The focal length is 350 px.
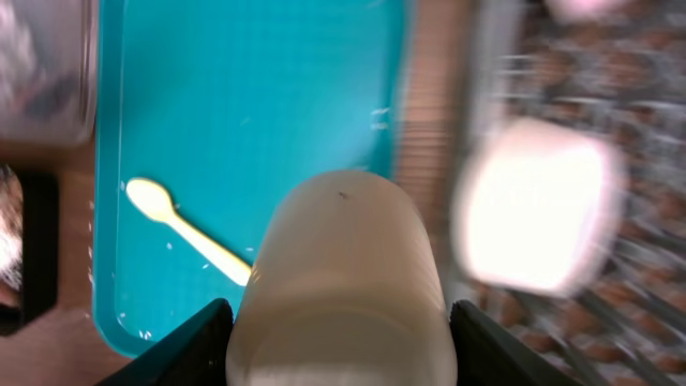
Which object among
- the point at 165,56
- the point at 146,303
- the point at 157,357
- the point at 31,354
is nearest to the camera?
the point at 157,357

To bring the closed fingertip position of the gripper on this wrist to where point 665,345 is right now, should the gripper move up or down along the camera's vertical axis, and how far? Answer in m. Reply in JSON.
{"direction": "down", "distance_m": 0.095}

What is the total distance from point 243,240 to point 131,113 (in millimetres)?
179

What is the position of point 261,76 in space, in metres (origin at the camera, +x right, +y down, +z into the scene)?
(-0.076, -0.111, 0.334)

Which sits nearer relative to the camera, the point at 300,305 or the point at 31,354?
the point at 300,305

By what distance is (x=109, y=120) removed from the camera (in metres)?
0.362

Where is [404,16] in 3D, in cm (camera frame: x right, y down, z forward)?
(5.7, -15.4, 30.5)

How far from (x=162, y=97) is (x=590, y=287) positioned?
1.446 ft

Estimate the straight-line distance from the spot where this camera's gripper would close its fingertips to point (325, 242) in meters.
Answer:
0.023

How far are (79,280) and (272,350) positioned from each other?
1.444 ft

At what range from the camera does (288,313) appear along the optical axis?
0.074 m

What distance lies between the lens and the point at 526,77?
28.3 cm

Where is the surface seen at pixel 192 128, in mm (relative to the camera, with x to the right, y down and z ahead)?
(-149, -64, 351)

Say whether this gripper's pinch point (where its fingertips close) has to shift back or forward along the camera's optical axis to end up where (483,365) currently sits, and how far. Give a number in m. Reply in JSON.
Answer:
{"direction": "back", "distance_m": 0.023}

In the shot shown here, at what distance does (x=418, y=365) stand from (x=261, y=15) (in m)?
0.338

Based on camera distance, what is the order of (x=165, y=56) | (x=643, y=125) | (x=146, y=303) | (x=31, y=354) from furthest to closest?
(x=31, y=354) → (x=146, y=303) → (x=165, y=56) → (x=643, y=125)

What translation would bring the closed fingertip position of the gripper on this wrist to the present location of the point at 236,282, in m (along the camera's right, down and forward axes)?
(-0.107, 0.059, 0.265)

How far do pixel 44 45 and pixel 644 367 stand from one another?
2.140 feet

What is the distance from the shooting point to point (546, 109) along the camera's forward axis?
283mm

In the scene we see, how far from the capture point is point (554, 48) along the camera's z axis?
0.913 feet

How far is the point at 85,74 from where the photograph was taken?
1.177ft

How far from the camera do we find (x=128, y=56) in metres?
0.356

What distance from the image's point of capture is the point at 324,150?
330 millimetres

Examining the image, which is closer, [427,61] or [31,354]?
[427,61]

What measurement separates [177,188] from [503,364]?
0.360 meters

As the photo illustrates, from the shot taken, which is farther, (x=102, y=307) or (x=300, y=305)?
(x=102, y=307)

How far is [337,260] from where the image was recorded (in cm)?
8.2
